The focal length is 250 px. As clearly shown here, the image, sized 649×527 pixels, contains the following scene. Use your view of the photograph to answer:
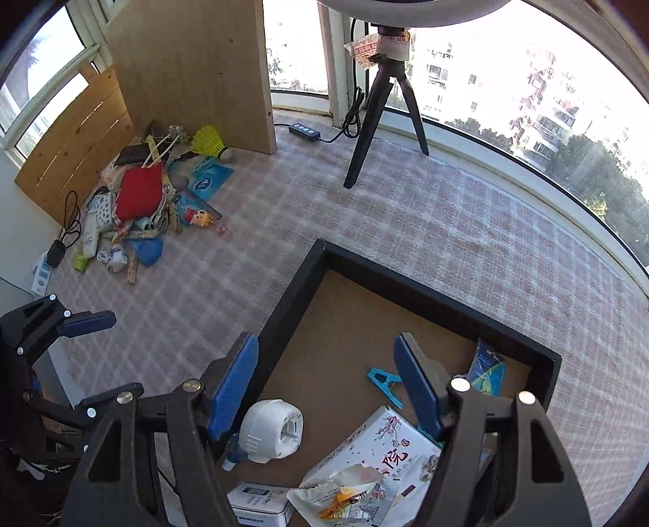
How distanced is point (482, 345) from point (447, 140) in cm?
31.8

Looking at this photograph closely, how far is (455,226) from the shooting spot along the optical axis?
11.63 inches

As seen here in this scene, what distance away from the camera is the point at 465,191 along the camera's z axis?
12.43 inches

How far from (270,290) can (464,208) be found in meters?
0.282

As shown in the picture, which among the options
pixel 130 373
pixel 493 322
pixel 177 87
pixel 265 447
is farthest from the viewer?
pixel 177 87

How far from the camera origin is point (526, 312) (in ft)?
0.791

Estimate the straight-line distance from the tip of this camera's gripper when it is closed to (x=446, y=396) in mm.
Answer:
73

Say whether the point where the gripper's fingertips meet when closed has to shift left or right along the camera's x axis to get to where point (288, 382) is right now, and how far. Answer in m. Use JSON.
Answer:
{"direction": "left", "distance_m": 0.041}

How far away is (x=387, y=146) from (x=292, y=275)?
0.838 ft

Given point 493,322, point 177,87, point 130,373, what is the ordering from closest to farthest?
point 493,322 → point 130,373 → point 177,87

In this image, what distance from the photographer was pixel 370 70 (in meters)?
0.305

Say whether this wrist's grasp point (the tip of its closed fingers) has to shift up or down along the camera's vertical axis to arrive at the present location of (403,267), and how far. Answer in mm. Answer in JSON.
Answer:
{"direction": "up", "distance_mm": 39}

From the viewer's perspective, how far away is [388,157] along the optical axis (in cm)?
34.9

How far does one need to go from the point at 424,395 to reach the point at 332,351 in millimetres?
186

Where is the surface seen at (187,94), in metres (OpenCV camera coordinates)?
(-0.258, -0.327, 0.324)

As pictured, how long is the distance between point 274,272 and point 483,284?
0.843ft

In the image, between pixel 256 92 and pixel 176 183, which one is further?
pixel 176 183

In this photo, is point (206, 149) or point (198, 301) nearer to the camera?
point (198, 301)

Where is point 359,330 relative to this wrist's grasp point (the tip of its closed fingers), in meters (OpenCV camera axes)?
(0.034, 0.028, 0.128)

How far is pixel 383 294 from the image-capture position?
263 mm

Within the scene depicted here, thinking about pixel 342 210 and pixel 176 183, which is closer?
pixel 342 210

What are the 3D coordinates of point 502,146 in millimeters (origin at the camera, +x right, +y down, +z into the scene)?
(298, -209, 306)

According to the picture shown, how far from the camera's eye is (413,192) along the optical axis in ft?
1.051

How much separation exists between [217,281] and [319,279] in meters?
0.134

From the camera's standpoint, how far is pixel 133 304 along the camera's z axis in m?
0.298

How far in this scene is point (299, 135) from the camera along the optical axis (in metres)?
0.383

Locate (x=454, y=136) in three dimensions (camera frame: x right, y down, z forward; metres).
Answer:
(0.216, -0.223, 0.335)
